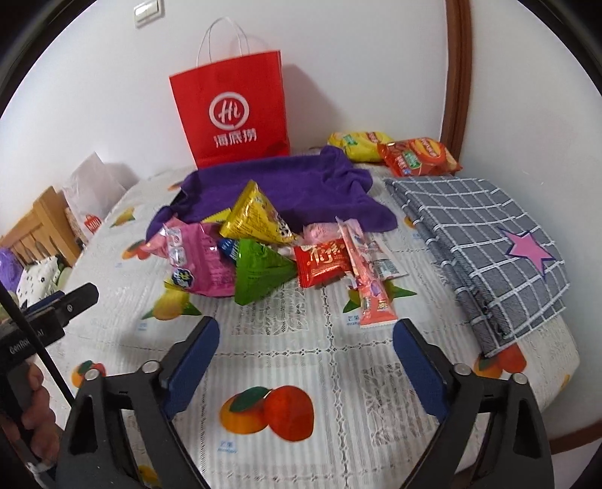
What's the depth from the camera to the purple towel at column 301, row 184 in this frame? Estimated at 0.419 metres.
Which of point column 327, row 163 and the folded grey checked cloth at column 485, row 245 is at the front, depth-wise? Pretty sure it's the folded grey checked cloth at column 485, row 245.
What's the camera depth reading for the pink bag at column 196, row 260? I'd say 0.246 metres.
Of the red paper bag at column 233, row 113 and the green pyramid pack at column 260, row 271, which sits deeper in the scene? The red paper bag is deeper.
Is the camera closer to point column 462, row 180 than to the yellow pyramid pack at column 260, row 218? No
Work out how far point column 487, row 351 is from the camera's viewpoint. Looks like 0.170 metres.
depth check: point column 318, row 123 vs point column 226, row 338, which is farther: Probably point column 318, row 123.
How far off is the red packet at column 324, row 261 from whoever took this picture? 0.249 metres from the camera.
